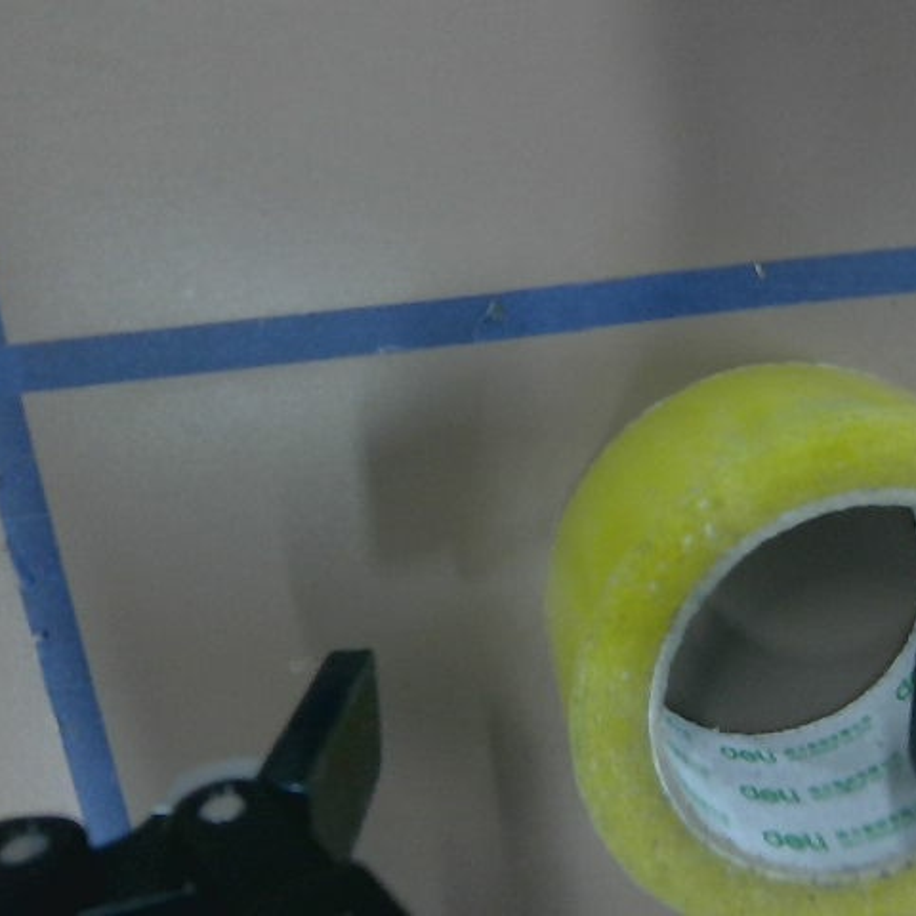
If we only count the gripper's forward direction, how far is the roll from the fingertips in mm?
23 millimeters
In the gripper frame, what is the left/right and up/down move toward the roll in mm?
Right: 36 millimeters, down: 44 millimeters
